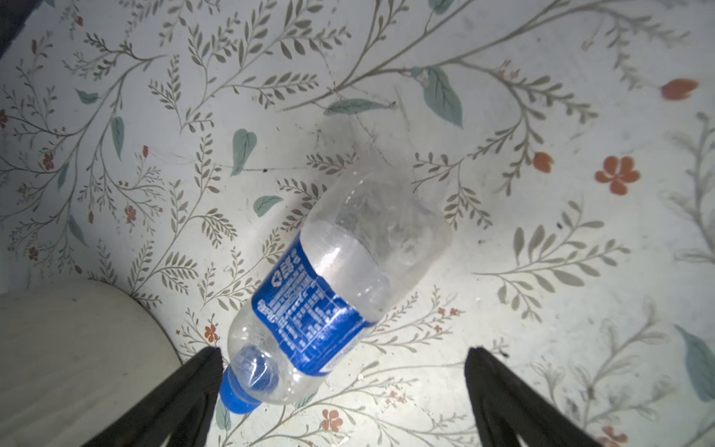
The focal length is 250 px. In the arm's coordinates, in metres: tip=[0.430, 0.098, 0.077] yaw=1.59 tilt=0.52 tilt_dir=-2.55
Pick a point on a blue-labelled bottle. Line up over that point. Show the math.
Blue-labelled bottle: at (309, 286)
Where the gripper would land: (349, 345)
Gap right in the picture: about -0.018 m
Gap up in the picture: about 0.022 m
Picture right, in the arm's axes = (cos(yaw), sin(yaw)) = (cos(1.59), sin(1.59)) = (-0.019, 1.000)
Picture up, in the arm's axes = (-sin(yaw), cos(yaw)) = (-1.000, -0.019)
Move = gap right * picture right + gap up * picture up = -0.018 * (-0.019, 1.000) + 0.022 * (-1.000, -0.019) = (-0.022, -0.018) m
New position = tip + move = (0.430, 0.098) + (-0.022, -0.018) = (0.408, 0.080) m
Length of the move = sqrt((-0.022)^2 + (-0.018)^2) = 0.028 m
Lined up already (within 0.02 m)? 0.028 >= 0.02, so no
